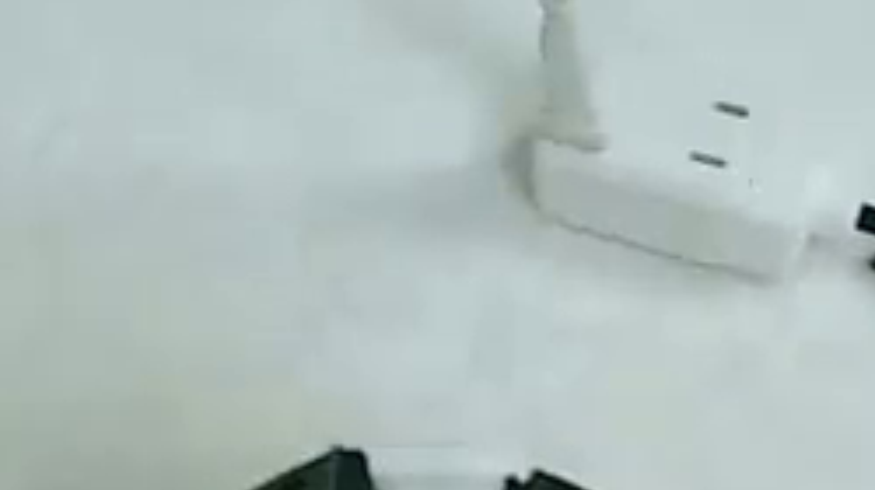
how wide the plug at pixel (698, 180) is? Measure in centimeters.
I'd put it at 3 cm.
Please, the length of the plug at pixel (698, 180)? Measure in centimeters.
It's 5 cm long.
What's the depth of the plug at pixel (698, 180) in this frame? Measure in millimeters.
It's about 283 mm away.
